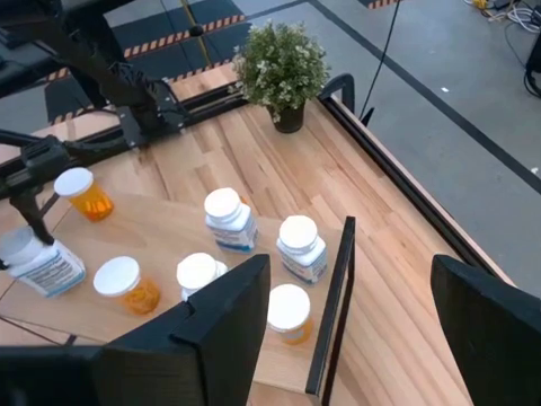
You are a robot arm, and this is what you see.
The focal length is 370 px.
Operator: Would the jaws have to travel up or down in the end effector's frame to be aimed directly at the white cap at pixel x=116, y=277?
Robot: To aim directly at the white cap at pixel x=116, y=277, the end effector must shift, in its own frame, down.
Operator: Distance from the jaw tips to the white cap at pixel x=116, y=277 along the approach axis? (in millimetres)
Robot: 229 mm more.
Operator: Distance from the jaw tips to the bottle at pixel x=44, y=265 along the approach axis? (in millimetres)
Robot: 250 mm more.
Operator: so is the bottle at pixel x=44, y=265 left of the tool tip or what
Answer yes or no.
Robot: yes
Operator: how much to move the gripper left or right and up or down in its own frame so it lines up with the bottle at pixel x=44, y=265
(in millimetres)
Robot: The in-plane displacement from the gripper axis to the bottle at pixel x=44, y=265 amounts to 312 mm to the left and 145 mm down.
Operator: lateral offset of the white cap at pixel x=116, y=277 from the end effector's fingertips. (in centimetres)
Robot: For the white cap at pixel x=116, y=277: 22.2 cm to the left.
